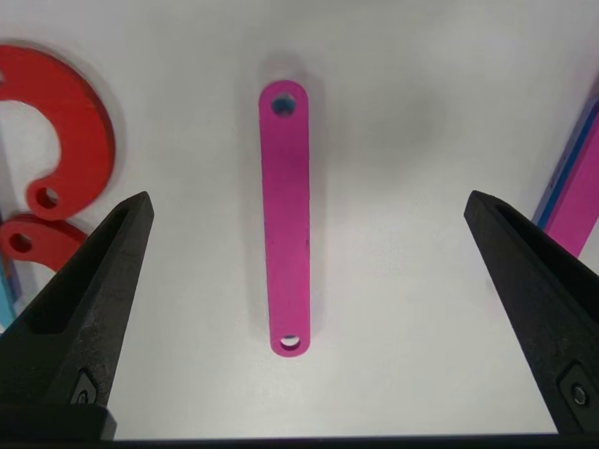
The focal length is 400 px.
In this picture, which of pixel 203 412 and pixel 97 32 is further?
pixel 203 412

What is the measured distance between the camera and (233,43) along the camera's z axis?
156 mm

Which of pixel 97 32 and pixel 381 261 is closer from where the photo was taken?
pixel 97 32

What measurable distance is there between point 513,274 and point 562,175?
0.361 feet

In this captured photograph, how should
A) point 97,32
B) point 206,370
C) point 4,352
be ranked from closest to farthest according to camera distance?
point 4,352 < point 97,32 < point 206,370

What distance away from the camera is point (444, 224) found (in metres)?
0.191

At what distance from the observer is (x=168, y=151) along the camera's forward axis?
169mm

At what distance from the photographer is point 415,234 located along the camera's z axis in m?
0.192

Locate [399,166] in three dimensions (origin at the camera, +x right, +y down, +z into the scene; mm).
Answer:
(44, -25, 179)

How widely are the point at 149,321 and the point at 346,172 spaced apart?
122mm

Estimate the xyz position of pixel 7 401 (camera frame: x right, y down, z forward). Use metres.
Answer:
(-0.046, 0.028, 0.061)

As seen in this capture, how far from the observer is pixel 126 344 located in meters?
0.203

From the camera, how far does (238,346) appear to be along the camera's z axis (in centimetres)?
20.8

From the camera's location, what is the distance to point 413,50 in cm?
16.2

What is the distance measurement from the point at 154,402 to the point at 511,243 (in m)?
0.200

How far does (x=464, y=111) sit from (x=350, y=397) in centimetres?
15.9

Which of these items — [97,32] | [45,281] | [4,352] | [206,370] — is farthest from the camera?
[206,370]

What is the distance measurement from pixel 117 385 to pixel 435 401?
0.177 meters

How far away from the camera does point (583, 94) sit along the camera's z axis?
0.569ft

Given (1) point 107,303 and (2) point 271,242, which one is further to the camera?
(2) point 271,242

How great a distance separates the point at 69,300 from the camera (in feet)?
0.269

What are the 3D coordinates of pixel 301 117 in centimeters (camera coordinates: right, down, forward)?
(0.1, -4.2, 15.8)

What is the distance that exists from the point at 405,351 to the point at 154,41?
0.190 m
